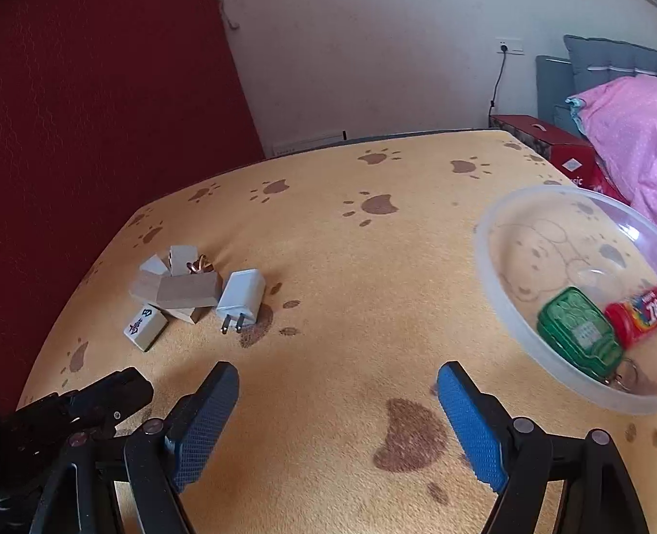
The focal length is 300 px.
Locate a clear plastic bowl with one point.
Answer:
[522,214]

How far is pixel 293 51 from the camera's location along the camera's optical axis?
3.906ft

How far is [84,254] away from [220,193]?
0.986ft

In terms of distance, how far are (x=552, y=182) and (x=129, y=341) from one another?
1.705 ft

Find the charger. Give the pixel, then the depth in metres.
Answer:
(240, 300), 0.217 metres

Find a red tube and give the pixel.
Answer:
[648, 313]

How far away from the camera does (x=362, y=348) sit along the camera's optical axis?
18.8 centimetres

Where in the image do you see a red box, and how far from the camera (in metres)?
(555,147), 0.820 metres

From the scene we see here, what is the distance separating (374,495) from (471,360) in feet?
0.320

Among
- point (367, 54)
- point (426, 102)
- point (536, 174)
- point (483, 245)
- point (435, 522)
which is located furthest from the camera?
point (426, 102)

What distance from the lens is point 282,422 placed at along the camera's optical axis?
0.527ft

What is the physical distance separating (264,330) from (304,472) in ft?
0.367

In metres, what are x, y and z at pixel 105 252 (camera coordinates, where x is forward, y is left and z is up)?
(0.448, 0.423, 0.034)

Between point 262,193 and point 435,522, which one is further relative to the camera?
point 262,193

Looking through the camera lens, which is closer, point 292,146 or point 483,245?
point 483,245

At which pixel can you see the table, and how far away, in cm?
(338,244), 27.7 cm

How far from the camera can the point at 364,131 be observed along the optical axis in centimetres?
144.4

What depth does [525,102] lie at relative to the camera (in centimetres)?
116.3

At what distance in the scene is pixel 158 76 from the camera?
66.1cm

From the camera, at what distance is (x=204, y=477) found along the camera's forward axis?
13.9cm

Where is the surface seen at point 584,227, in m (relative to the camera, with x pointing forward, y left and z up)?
(0.217, -0.256, 0.045)

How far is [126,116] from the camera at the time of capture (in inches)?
21.68
